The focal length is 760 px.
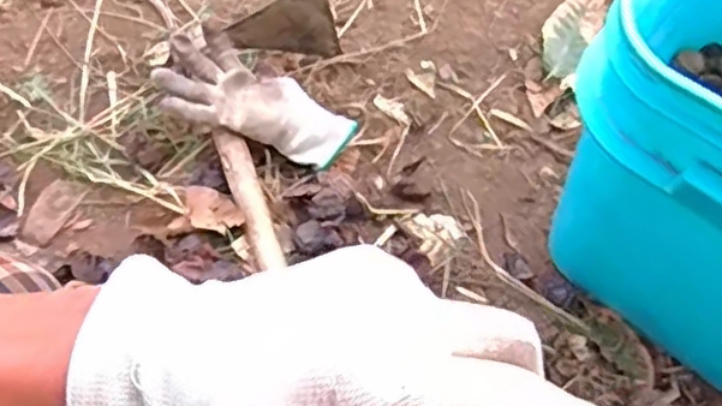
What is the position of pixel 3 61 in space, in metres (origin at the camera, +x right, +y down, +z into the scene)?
(-0.424, -0.167, 0.859)

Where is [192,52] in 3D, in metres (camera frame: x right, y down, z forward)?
(-0.177, -0.156, 0.783)

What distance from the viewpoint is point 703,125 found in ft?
1.57

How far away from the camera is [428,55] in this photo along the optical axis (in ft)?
2.96

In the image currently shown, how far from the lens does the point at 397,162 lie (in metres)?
0.84

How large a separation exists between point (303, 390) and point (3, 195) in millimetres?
715

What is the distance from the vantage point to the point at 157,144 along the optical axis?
834 mm

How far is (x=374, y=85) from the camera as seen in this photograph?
34.96 inches

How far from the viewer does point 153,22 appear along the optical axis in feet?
2.96

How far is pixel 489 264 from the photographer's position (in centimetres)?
77.3

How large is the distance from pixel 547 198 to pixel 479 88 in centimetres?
15.6

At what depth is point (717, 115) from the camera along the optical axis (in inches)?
18.49

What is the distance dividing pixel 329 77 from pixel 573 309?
0.37m

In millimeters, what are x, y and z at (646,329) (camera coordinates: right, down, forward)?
(263, 121, 742)

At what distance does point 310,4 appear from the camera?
2.690 feet
